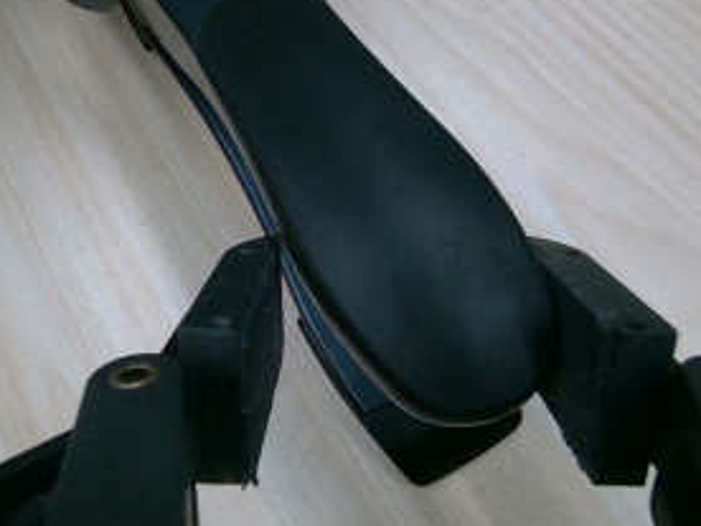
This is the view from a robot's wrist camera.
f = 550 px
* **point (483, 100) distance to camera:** 20.3 cm
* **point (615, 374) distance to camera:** 7.1 cm
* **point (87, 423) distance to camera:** 6.1 cm
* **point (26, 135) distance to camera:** 21.4 cm
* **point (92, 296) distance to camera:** 19.2 cm
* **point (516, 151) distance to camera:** 19.6 cm
